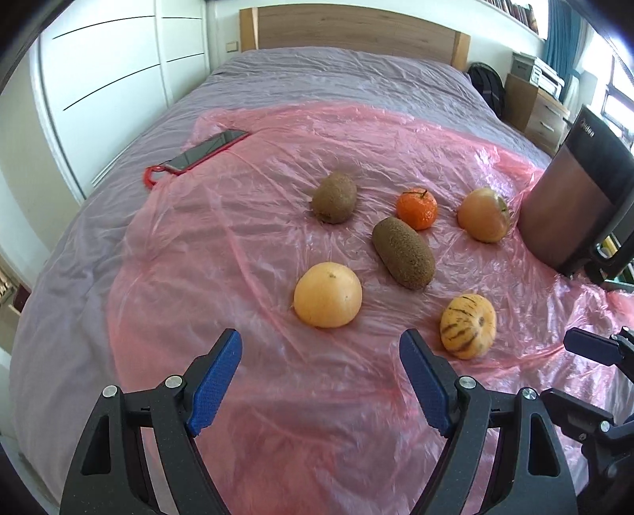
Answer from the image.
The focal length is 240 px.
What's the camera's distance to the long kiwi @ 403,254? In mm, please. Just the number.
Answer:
203
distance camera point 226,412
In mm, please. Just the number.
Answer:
131
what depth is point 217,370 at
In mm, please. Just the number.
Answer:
83
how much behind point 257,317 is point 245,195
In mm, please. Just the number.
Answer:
80
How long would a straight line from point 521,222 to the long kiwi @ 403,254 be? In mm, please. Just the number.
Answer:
256
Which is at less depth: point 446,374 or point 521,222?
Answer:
point 446,374
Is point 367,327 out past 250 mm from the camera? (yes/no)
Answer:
No
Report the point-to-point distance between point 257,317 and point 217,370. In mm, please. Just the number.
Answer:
95
